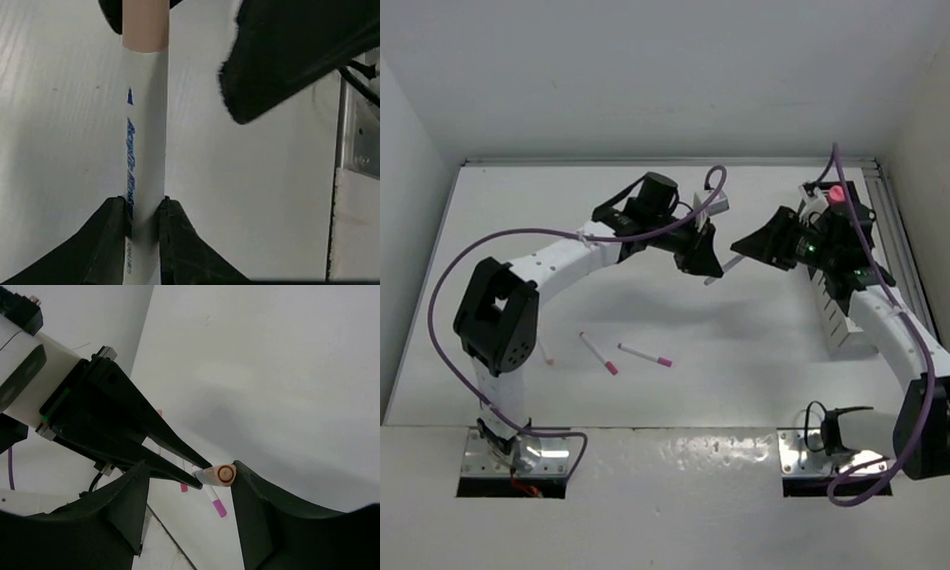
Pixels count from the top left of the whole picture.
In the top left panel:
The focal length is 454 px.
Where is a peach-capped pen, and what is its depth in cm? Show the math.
Position in the image: (140, 108)
Opposite edges: (126, 119), (166, 119)
Apparent size = 166 - 126 = 40 px
Real size ≈ 1.1 cm
Depth = focal length × real size / apparent size = 454 × 1.1 / 40 = 12.5 cm
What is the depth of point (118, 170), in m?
0.335
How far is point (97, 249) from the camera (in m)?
0.098
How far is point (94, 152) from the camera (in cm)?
32.9
